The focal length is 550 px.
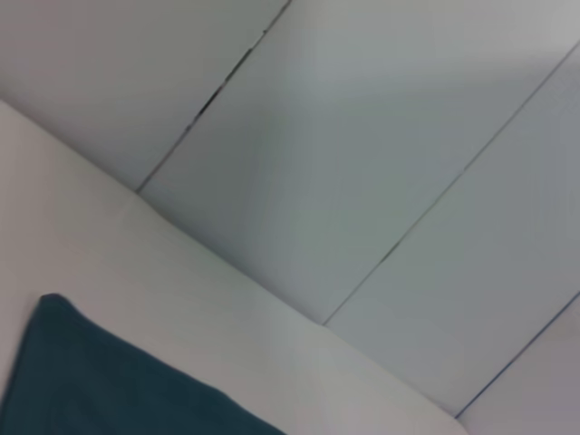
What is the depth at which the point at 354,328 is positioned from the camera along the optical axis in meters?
0.99

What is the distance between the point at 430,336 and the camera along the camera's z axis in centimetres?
104.2

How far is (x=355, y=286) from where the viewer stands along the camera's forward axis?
3.157 ft

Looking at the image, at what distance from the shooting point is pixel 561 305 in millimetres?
1091

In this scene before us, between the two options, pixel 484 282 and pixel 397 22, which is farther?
pixel 484 282

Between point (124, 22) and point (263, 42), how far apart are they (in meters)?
0.19

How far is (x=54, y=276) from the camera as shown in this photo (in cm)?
48.9

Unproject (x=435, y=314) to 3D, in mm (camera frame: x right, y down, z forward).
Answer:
(279, 172, 1025)

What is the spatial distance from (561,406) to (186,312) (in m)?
0.75

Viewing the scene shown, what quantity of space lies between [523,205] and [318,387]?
51.9cm

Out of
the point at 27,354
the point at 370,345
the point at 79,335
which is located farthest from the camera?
the point at 370,345

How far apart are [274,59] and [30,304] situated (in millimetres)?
510

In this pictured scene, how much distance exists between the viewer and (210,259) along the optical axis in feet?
2.73

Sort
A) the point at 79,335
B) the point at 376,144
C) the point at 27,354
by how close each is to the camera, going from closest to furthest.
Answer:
the point at 27,354
the point at 79,335
the point at 376,144

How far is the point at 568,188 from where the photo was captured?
3.252ft

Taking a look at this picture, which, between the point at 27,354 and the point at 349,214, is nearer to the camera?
the point at 27,354

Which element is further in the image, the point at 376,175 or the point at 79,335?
the point at 376,175

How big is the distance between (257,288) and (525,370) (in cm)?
58.2

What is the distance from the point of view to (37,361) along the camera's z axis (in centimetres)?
37.7

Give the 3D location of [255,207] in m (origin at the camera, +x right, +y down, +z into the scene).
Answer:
(-0.046, -0.022, 0.873)

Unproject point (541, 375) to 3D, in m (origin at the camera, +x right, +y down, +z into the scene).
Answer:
(0.488, 0.293, 1.058)

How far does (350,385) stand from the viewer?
81.8cm

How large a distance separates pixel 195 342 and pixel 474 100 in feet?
1.96
